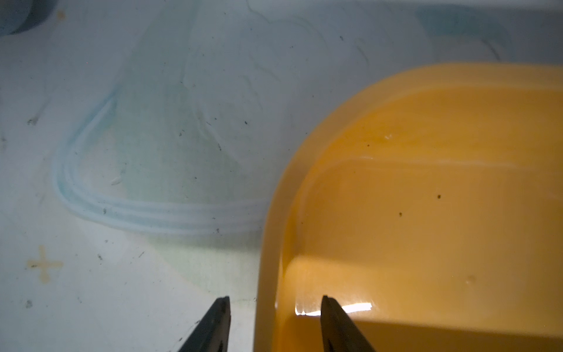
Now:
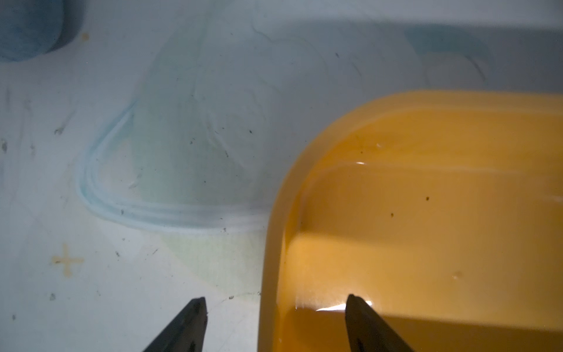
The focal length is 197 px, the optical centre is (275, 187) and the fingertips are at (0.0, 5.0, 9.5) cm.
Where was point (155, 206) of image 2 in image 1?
[141, 205]
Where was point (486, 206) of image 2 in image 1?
[501, 205]
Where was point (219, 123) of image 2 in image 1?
[211, 113]
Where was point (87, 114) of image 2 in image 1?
[64, 103]
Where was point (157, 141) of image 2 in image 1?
[142, 133]
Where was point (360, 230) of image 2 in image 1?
[366, 231]
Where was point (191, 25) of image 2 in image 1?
[179, 4]
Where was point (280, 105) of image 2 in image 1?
[278, 93]
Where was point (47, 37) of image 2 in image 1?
[15, 12]
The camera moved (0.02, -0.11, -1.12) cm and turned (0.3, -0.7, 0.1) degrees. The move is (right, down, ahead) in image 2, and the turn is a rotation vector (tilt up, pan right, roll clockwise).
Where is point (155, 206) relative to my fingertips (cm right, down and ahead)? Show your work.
In image 1: (141, 205)
Lens distortion: small
Without the rotation = (141, 205) rotated by (-0.3, 0.7, -0.1) degrees = (144, 206)
Parallax in x = 144 − 155 = -11 px
Pixels from centre = 144 − 275 = -131 px
Depth = (focal length × move right − pixels from centre × move ahead) / parallax = (197 × 0.02 − (-131) × (-1.12)) / (-11) = (3.94 − 146.72) / (-11) = -142.78 / (-11) = 13.0 cm
Right of the camera = (x − centre x) × depth / focal length = (155 − 275) × 13.0 / 197 = -7.9 cm
Down from the camera = (y − centre y) × depth / focal length = (206 − 187) × 13.0 / 197 = 1.3 cm
From the fingertips = (right, down, depth) − fingertips = (-7.9, 1.3, 13.0) − (0.0, 5.0, 9.5) = (-7.9, -3.7, 3.5) cm
Between the fingers? no
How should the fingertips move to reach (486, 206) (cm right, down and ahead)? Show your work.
In image 1: (501, 205)
Lens distortion: small
Without the rotation = (501, 205) rotated by (-0.3, 0.7, -0.1) degrees = (507, 206)
Parallax in x = 507 − 486 = 21 px
Pixels from centre = 507 − 275 = 232 px
Depth = (focal length × move right − pixels from centre × move ahead) / parallax = (197 × 0.02 − 232 × (-1.12)) / 21 = (3.94 − (-259.84)) / 21 = 263.78 / 21 = 12.6 cm
Right of the camera ≈ 13.6 cm
Down from the camera ≈ 1.1 cm
From the fingertips = (right, down, depth) − fingertips = (13.6, 1.1, 12.6) − (0.0, 5.0, 9.5) = (13.6, -3.9, 3.1) cm
Between the fingers? no
